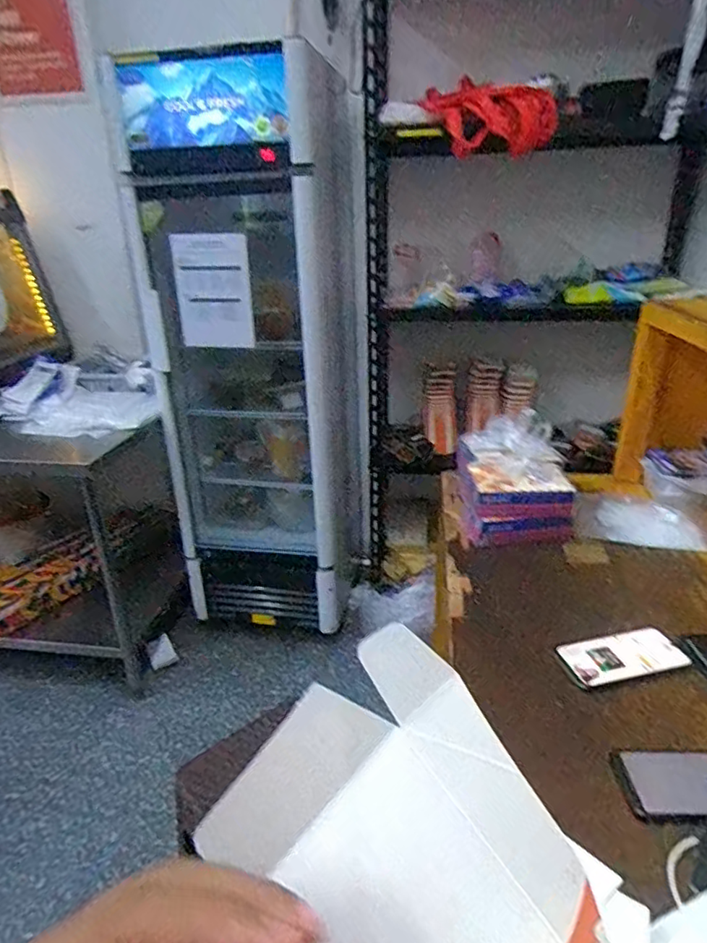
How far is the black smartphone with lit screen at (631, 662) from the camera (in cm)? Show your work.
Edge pixels: (566, 669), (678, 646)
Physical span ≈ 15.4 cm
Span in pixels = √((678 − 566)² + (669 − 646)²) = 114 px
Focal length ≈ 570 px
Depth = focal length × physical span ÷ span in pixels = 570 × 15.4 ÷ 114 = 77.0 cm
